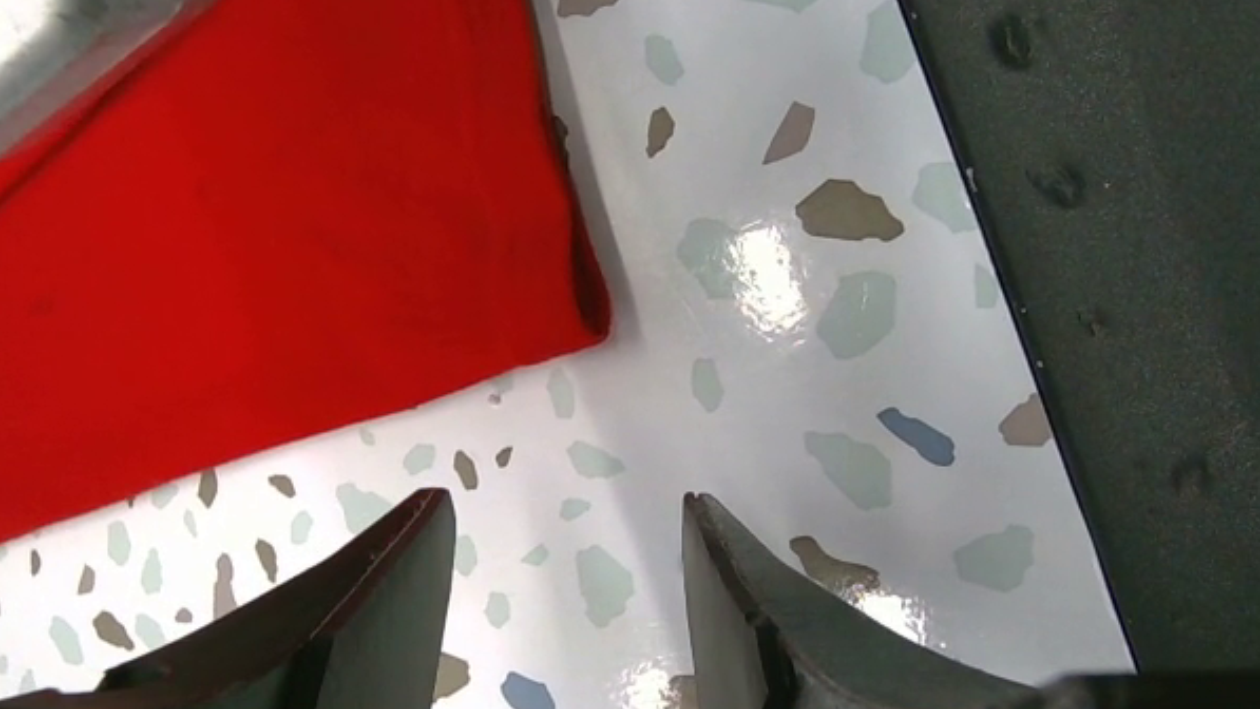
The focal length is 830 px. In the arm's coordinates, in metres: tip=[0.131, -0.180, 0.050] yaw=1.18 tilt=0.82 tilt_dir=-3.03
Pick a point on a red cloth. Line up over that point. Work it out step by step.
Red cloth: pixel (309, 228)
Going straight down, the gripper lands at: (658, 456)
Gap right in the picture ~ -0.099 m
Gap up in the picture ~ 0.051 m
Picture right, in the arm's axes = (cos(yaw), sin(yaw)) = (cos(1.18), sin(1.18)) = (0.381, 0.925)
Picture up, in the arm's axes = (-sin(yaw), cos(yaw)) = (-0.925, 0.381)
Move = gap right * picture right + gap up * picture up = -0.099 * (0.381, 0.925) + 0.051 * (-0.925, 0.381) = (-0.085, -0.072) m
Goal = tip + move = (0.131, -0.180) + (-0.085, -0.072) = (0.046, -0.252) m
Length of the move = sqrt((-0.085)**2 + (-0.072)**2) = 0.111 m
Lined up before the move (within 0.02 m)? 0.111 >= 0.02, so no
